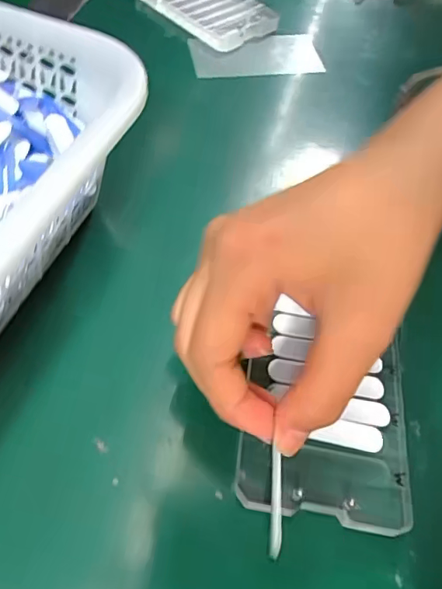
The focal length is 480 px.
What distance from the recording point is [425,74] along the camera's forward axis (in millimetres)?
224

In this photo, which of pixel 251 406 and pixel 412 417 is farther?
pixel 412 417

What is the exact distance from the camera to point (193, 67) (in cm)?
36.2

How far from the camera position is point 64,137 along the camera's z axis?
24.6 cm

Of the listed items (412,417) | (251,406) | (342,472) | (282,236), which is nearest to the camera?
(282,236)

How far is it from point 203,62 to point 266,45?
6.2 cm

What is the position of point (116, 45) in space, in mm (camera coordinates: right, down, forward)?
(-53, -125, 227)

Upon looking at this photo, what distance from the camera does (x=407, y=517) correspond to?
19.6 cm

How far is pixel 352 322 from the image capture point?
0.161 m

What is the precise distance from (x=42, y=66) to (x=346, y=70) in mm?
248

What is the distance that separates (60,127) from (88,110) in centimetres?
1.7

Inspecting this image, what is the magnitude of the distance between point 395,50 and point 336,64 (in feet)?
0.225

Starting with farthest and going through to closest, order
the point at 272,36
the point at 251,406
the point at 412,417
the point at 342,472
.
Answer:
the point at 272,36
the point at 412,417
the point at 342,472
the point at 251,406

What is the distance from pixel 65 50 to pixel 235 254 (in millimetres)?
161

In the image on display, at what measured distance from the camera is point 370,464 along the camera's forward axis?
20.5 cm

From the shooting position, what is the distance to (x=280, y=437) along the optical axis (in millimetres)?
178

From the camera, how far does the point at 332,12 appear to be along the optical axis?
411 millimetres

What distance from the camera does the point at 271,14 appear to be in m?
0.391

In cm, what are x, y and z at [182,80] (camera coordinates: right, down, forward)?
(-3.0, -16.9, 36.2)

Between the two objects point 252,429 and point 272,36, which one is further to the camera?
point 272,36

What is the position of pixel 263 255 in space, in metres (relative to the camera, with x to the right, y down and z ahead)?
(0.014, -0.013, 0.155)

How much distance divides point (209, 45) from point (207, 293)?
289 millimetres

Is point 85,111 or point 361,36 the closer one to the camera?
point 85,111
